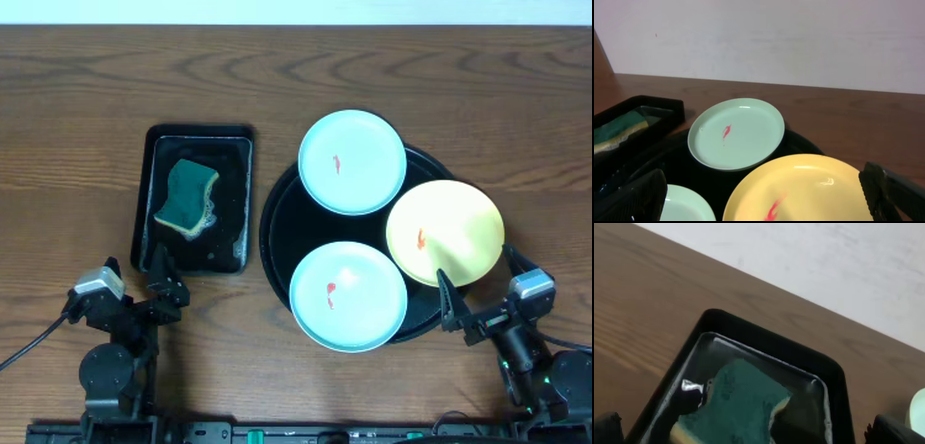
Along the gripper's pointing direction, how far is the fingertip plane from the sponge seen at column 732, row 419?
5.2in
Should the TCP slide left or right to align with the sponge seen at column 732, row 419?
left
